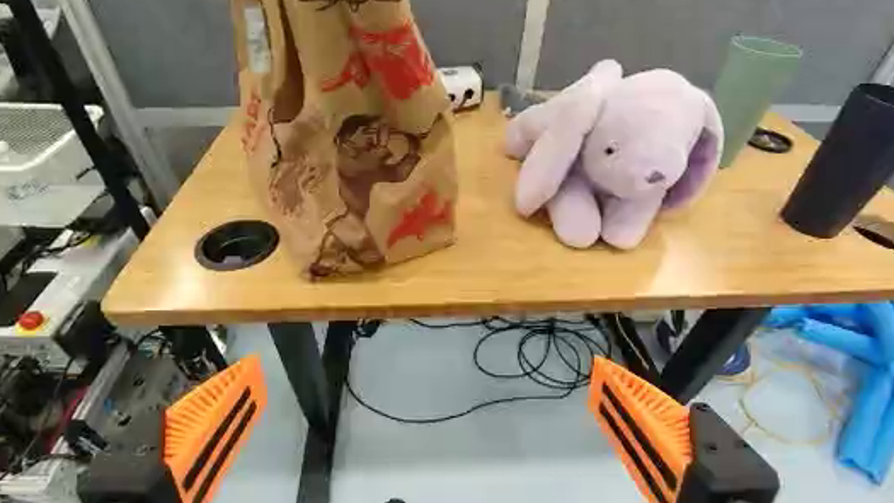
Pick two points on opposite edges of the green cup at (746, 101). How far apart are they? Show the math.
True size ≈ 7.5 cm
Opposite edges: (715, 90), (767, 109)
Size in the image = √((767 - 715)² + (109 - 90)²) = 55 px
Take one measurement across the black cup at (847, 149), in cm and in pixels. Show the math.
True size ≈ 8.3 cm
Opposite edges: (828, 132), (884, 182)
Size in the image = √((884 - 828)² + (182 - 132)²) = 75 px
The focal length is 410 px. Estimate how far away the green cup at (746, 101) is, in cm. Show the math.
Distance = focal length × true size / size in the image = 410 × 7.5 / 55 = 55.9 cm
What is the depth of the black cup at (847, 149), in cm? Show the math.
Distance = focal length × true size / size in the image = 410 × 8.3 / 75 = 45.4 cm
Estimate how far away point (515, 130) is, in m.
0.631
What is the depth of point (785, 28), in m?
0.842
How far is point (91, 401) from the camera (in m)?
0.648
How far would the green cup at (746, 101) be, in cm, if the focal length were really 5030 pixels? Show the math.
Distance = focal length × true size / size in the image = 5030 × 7.5 / 55 = 685.9 cm
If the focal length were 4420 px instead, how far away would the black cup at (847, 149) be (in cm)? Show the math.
Distance = focal length × true size / size in the image = 4420 × 8.3 / 75 = 489.1 cm
